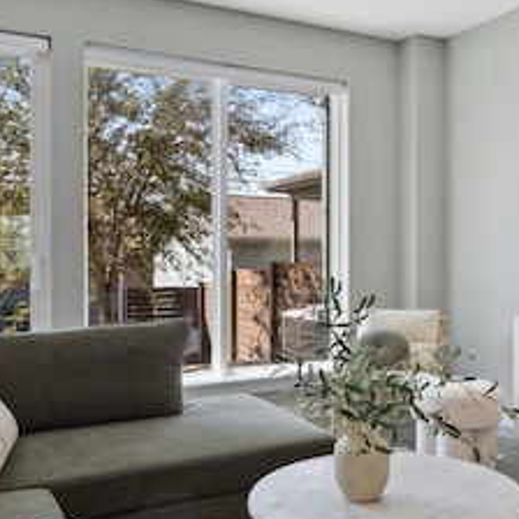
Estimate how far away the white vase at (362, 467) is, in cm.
176.5
